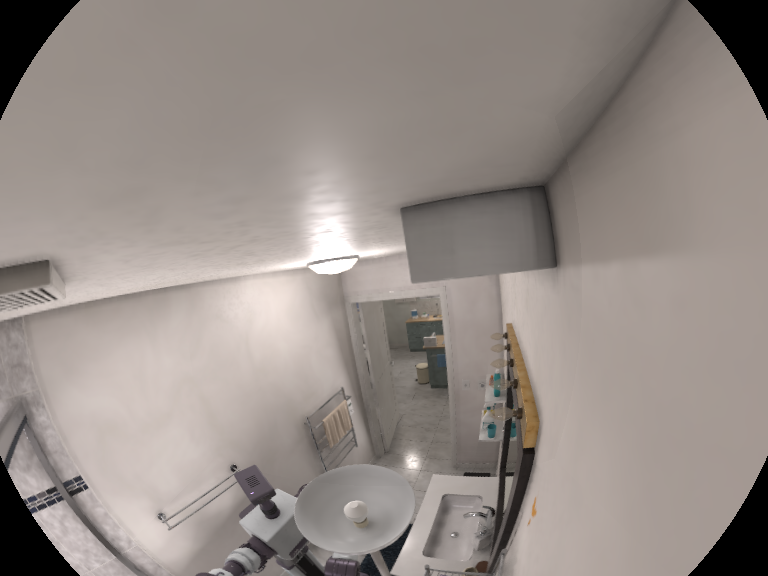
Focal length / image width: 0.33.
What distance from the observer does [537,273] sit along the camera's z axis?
0.435m

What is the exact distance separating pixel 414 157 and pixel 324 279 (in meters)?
2.146

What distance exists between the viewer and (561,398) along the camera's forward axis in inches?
10.79

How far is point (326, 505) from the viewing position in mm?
468

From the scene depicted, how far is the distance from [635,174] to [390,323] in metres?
7.188

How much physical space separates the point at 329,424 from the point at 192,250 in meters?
1.906

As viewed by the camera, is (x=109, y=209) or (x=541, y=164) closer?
(x=109, y=209)

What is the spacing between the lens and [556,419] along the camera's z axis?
28.5 cm

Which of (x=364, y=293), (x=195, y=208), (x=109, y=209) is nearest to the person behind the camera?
(x=109, y=209)

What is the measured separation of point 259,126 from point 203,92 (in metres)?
0.042

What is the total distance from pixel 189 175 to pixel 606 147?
0.938ft

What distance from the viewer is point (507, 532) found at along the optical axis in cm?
43.1

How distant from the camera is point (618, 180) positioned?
10.3 centimetres

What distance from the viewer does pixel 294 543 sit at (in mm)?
585

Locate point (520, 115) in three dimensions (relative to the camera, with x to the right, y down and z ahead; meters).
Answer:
(0.086, -0.109, 0.117)

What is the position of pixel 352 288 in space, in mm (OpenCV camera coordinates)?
(-311, 5, 2482)

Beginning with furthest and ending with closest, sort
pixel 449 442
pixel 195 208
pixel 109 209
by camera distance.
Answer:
pixel 449 442, pixel 195 208, pixel 109 209

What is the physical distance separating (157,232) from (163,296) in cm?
111.6

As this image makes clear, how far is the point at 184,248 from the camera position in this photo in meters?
0.323

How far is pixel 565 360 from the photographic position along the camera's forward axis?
0.270 m

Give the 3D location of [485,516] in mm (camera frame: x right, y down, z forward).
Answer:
(531, 1195, 858)

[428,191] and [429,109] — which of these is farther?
[428,191]

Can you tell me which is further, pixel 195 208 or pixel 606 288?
pixel 195 208
